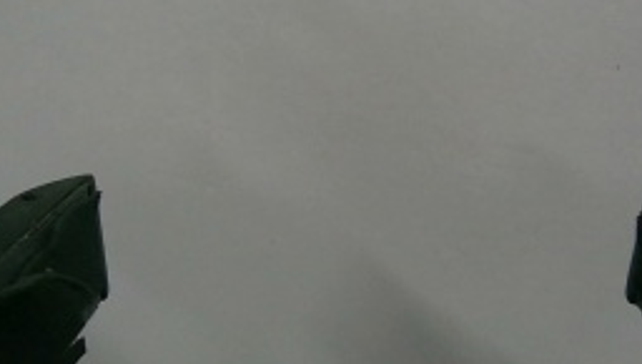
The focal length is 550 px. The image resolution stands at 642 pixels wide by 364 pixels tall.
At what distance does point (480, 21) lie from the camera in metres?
0.191

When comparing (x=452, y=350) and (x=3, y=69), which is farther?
(x=3, y=69)

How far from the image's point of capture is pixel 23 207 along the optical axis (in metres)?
0.078

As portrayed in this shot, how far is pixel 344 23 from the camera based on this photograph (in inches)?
7.54

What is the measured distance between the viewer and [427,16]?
7.56 inches

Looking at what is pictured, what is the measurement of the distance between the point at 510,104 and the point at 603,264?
56 mm

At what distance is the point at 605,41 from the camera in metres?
0.186

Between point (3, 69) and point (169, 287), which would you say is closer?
point (169, 287)

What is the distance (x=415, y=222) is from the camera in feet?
0.528

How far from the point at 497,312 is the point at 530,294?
1.1cm

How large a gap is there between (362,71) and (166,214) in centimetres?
7.9

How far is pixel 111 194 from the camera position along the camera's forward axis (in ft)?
0.546

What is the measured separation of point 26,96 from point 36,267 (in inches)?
5.30

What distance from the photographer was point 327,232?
0.160 metres

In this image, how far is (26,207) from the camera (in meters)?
0.077

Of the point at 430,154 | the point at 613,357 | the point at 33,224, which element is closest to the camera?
the point at 33,224

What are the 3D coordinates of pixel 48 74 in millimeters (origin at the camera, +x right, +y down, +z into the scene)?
(-94, -37, 186)

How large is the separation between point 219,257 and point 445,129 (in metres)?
0.080

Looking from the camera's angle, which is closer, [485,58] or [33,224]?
[33,224]

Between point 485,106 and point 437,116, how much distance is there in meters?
0.016

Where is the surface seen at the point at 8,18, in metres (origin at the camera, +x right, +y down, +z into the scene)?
(-0.115, -0.060, 0.196)

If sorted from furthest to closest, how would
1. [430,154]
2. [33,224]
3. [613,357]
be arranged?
[430,154] → [613,357] → [33,224]

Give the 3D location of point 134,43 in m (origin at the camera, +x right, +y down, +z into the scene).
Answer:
(-0.066, -0.049, 0.190)
